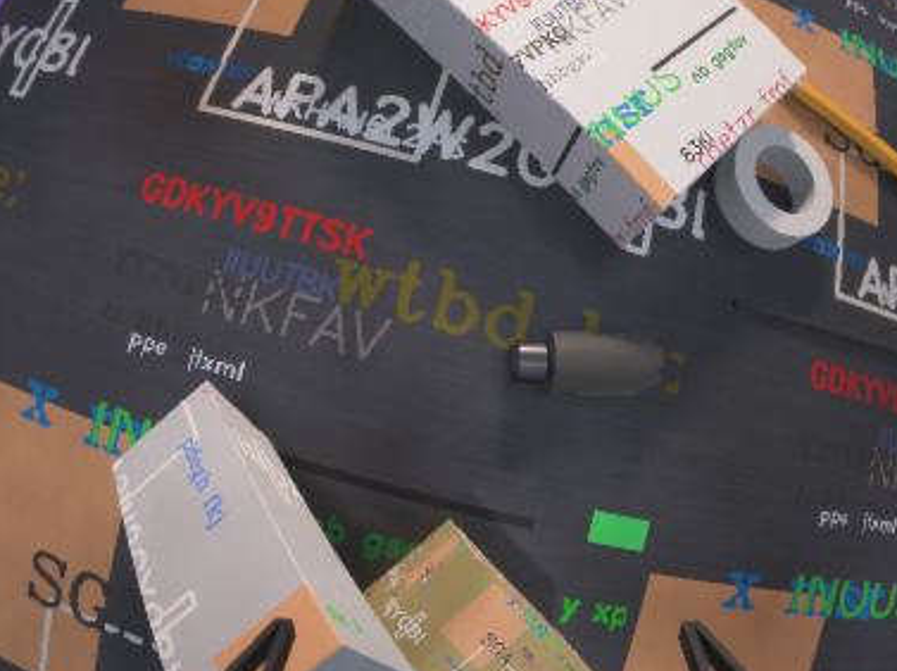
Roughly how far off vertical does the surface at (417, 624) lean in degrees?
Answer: Approx. 90 degrees
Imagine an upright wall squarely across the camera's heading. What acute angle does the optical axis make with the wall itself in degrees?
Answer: Approx. 10 degrees
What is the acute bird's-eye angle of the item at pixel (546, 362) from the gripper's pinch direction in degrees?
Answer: Approx. 0 degrees
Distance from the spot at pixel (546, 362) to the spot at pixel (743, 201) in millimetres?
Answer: Approx. 108 millimeters
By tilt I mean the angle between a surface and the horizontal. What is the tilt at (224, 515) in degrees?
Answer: Approx. 44 degrees
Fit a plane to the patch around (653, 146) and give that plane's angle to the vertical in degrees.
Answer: Approx. 90 degrees
